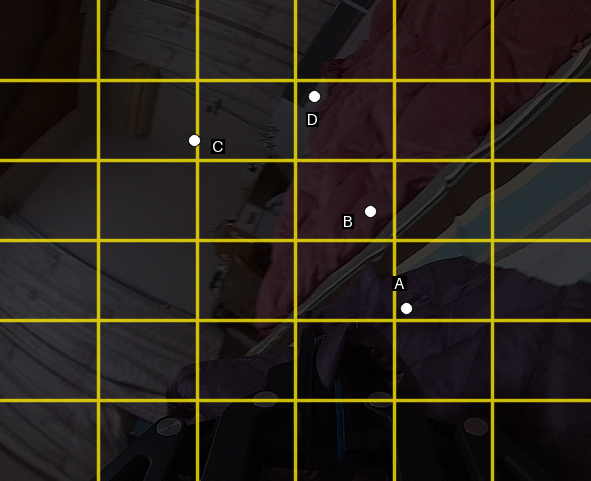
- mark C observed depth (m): 2.84
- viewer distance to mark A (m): 0.26
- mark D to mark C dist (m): 1.32
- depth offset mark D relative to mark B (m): 1.62
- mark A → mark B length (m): 0.32
